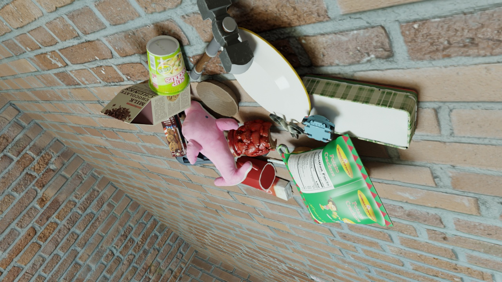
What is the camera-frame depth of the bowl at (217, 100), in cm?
86.5
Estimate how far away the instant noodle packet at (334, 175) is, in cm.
78.7
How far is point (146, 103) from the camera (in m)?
0.842
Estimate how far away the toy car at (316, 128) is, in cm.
67.9
